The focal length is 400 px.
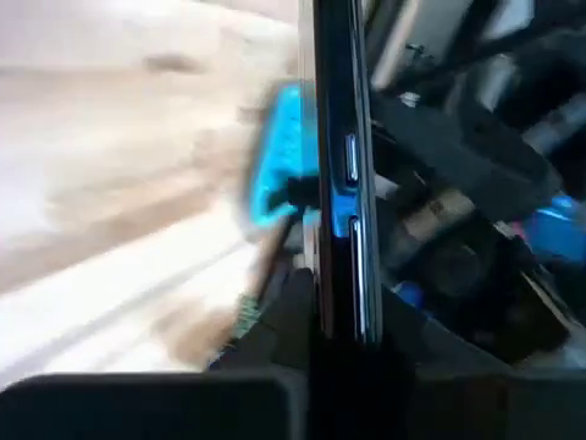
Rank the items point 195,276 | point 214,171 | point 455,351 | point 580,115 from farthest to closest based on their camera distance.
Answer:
1. point 195,276
2. point 214,171
3. point 580,115
4. point 455,351

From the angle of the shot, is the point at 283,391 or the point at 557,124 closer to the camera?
the point at 283,391

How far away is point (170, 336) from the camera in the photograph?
46.8 centimetres

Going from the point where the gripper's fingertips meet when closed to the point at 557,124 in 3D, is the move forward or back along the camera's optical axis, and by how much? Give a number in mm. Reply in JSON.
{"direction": "forward", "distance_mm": 55}

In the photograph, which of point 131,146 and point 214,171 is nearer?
point 131,146

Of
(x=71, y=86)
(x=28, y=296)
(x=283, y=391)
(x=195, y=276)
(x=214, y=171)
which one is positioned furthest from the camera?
(x=195, y=276)

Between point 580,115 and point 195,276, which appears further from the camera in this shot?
point 195,276

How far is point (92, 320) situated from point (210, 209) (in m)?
0.146

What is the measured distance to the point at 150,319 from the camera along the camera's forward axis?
16.13 inches

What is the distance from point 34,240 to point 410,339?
246 mm

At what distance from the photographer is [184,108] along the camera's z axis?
0.961 ft

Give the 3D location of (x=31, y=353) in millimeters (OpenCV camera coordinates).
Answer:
(-188, 96, 283)

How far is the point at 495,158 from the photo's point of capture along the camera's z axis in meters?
0.150

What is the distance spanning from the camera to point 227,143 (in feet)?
1.200

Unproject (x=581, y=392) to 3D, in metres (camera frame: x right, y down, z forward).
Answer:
(0.025, 0.015, 0.034)

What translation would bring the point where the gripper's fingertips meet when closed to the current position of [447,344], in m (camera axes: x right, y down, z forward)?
(0.014, 0.001, -0.045)

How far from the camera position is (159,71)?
10.02 inches

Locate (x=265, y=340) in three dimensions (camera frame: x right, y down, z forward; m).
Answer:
(-0.004, 0.020, 0.065)

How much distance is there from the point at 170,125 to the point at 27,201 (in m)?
0.108

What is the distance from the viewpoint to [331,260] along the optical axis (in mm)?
71

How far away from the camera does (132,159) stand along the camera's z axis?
0.274 metres

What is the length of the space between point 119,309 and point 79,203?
133 millimetres

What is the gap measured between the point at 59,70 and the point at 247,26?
153 mm

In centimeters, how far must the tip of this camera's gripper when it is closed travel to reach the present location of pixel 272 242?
50.1

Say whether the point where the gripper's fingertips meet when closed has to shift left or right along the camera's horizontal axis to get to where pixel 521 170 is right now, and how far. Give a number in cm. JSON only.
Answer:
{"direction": "right", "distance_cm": 7.6}

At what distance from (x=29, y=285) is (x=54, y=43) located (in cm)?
15.0

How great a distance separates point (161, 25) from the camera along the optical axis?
23.8 centimetres
